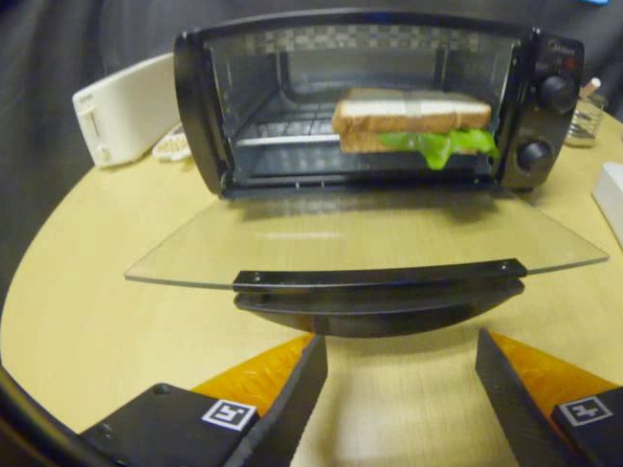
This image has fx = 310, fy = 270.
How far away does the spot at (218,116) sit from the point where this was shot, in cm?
The camera is 24.0 centimetres from the spot at (218,116).
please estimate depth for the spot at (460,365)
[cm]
16.5 centimetres from the camera.
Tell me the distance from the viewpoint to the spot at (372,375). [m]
The spot at (372,375) sits about 0.175 metres away.
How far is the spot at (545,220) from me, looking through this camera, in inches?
Close to 9.5 inches.
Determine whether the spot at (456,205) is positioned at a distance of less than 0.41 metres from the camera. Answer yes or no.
yes
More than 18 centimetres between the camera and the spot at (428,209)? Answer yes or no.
yes
